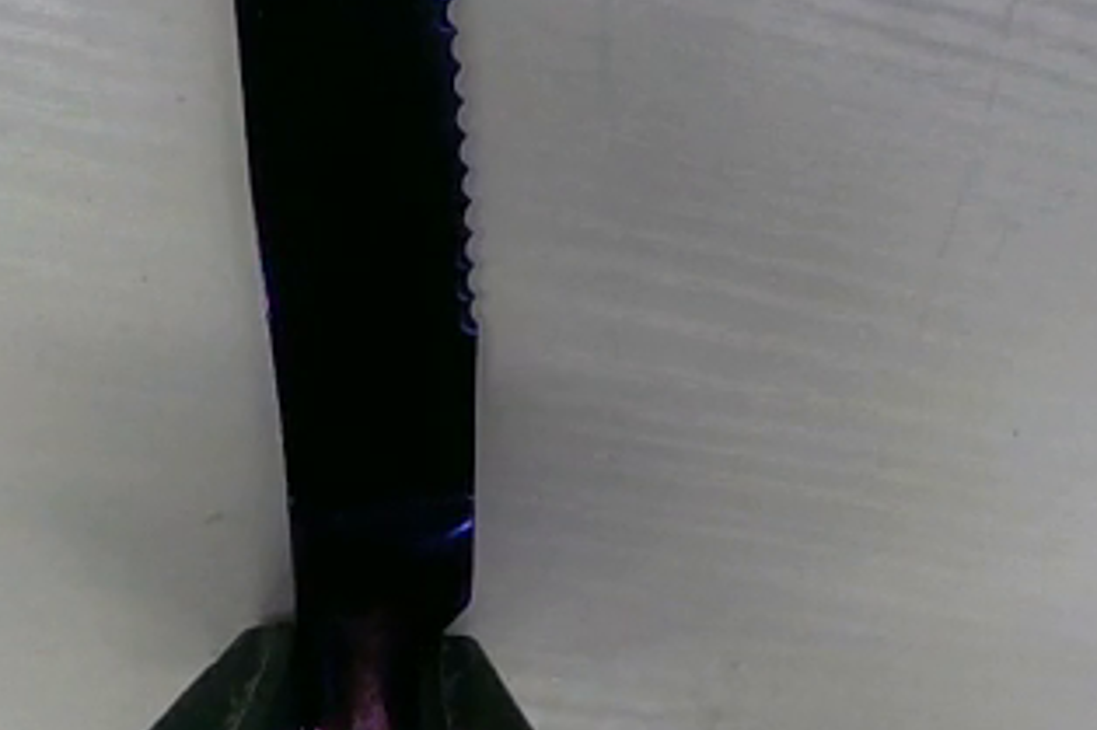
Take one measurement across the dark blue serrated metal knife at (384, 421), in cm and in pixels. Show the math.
Actual size: about 1.8 cm
Endpoints: (286, 430), (474, 413)
Size in the image = sqrt((474 - 286)^2 + (430 - 413)^2) = 189 px
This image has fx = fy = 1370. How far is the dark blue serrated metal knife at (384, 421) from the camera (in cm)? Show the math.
Distance = focal length * actual size / size in the image = 1370 * 1.8 / 189 = 13.0 cm
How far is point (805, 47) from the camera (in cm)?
11.9
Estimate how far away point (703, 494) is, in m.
0.14
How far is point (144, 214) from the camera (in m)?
0.12
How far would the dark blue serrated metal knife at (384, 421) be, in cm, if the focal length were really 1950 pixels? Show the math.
Distance = focal length * actual size / size in the image = 1950 * 1.8 / 189 = 18.6 cm
